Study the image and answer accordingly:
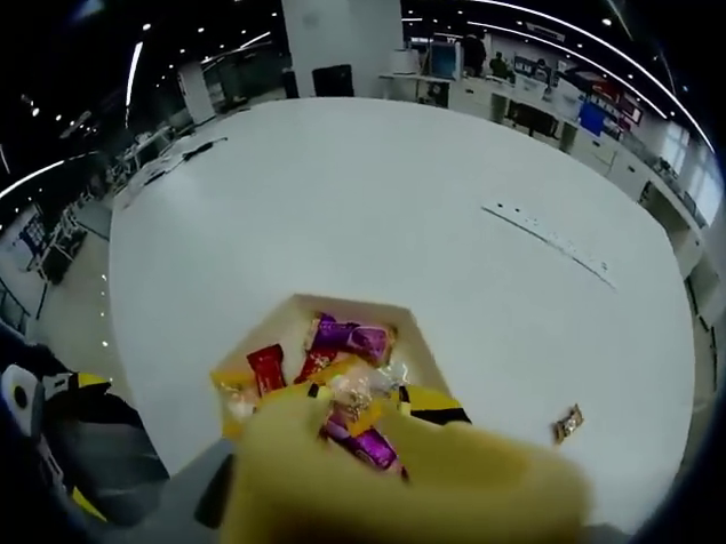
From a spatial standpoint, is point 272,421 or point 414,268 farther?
point 414,268

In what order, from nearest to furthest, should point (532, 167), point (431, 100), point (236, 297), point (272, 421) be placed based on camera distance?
1. point (272, 421)
2. point (236, 297)
3. point (532, 167)
4. point (431, 100)

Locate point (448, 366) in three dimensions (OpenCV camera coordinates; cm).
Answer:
(8.2, 9.0, 20.8)

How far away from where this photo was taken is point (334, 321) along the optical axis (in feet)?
0.74

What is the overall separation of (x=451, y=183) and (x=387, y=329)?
31.0cm

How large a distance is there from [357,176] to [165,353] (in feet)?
1.41

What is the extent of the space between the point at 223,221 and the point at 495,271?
44.6 cm

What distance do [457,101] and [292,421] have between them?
2.33 m

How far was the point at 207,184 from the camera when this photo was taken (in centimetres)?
50.5

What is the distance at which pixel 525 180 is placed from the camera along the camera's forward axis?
1.340 ft

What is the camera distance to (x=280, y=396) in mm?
81

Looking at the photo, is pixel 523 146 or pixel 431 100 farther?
pixel 431 100

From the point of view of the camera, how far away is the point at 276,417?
2.51 inches

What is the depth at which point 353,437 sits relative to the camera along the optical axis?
0.15m

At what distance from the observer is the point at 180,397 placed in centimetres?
19.4

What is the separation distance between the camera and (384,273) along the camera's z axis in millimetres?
283

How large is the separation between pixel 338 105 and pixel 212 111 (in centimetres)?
603.0

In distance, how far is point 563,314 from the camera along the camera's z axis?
8.73 inches

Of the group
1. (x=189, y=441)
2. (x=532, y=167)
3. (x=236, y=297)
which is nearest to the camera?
(x=189, y=441)

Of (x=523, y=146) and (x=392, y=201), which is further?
(x=523, y=146)

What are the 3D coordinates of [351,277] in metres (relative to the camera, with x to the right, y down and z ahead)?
(-0.013, 0.006, 0.283)

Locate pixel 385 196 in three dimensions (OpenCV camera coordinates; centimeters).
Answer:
(3.7, -12.4, 38.0)

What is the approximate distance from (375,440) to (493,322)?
17.0 cm
